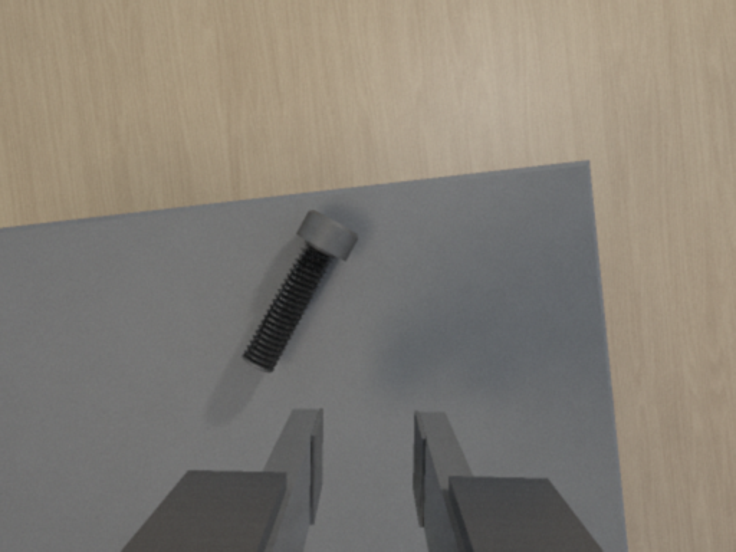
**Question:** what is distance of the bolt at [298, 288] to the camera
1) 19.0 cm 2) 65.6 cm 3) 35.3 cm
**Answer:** 1

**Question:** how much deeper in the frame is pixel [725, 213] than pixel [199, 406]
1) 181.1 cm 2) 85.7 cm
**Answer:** 2

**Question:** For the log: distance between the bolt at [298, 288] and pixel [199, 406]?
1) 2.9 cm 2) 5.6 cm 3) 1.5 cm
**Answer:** 2

